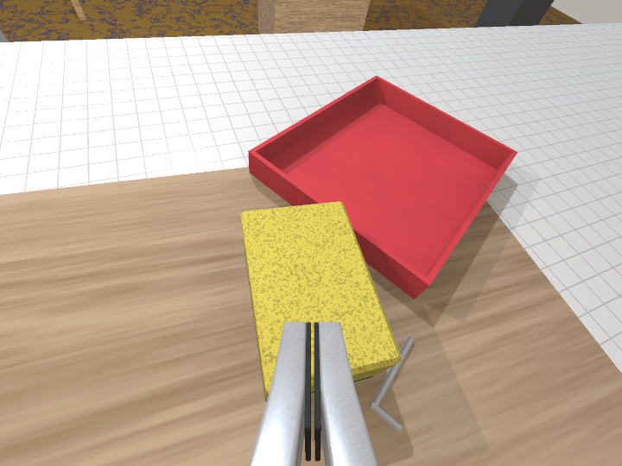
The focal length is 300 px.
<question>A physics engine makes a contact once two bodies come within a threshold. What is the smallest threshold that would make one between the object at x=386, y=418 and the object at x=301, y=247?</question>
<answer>0.2 inches</answer>
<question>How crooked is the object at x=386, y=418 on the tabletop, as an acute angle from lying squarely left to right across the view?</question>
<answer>52 deg</answer>
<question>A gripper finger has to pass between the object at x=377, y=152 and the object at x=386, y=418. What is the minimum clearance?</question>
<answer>0.9 inches</answer>
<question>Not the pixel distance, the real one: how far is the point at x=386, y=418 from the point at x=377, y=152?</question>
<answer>7.4 inches</answer>
